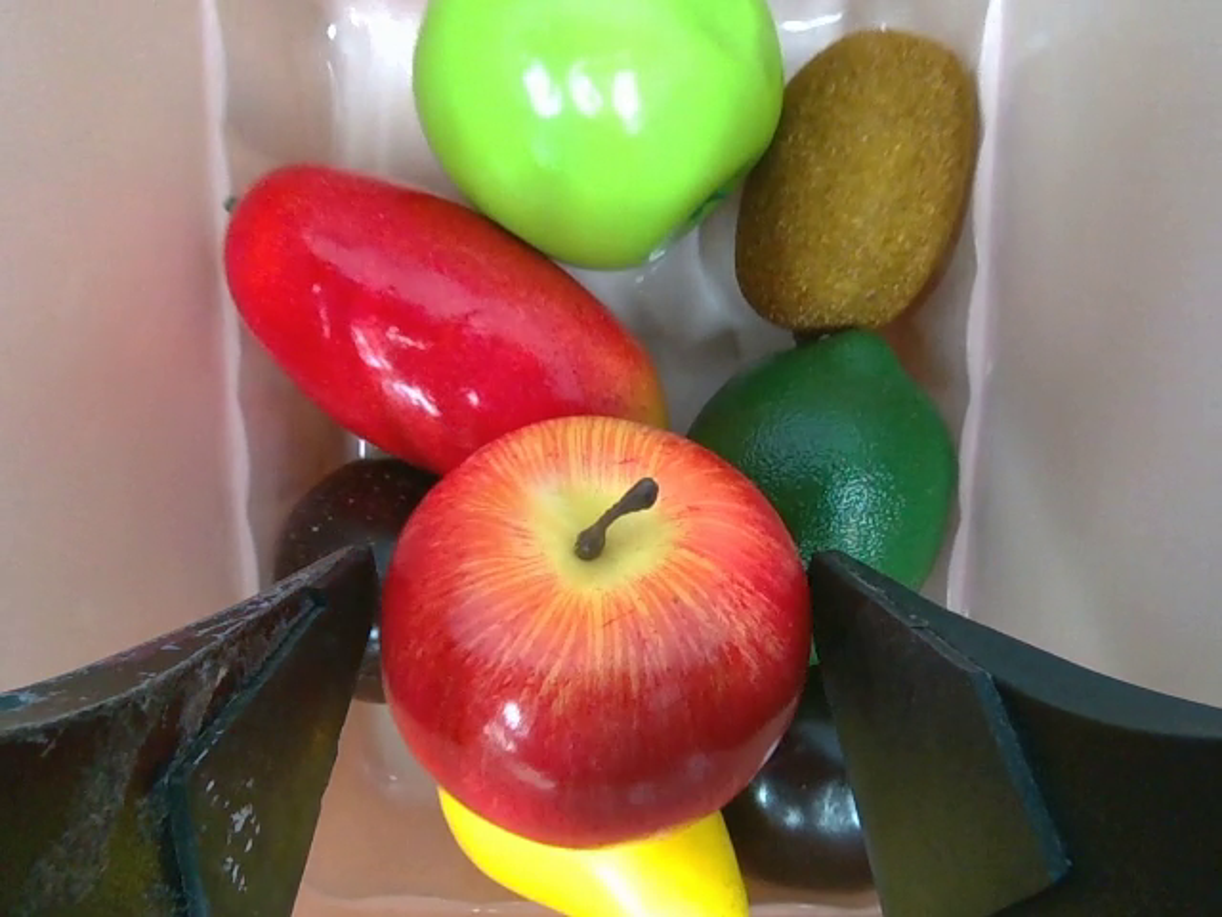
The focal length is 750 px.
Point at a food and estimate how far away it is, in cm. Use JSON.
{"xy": [592, 123], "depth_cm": 15.0}
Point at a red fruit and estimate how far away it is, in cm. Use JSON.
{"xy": [413, 316], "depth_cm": 16.3}
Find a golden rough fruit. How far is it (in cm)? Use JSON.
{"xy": [854, 199], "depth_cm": 16.8}
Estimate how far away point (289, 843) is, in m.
0.110
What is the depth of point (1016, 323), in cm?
16.7
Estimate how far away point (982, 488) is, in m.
0.182
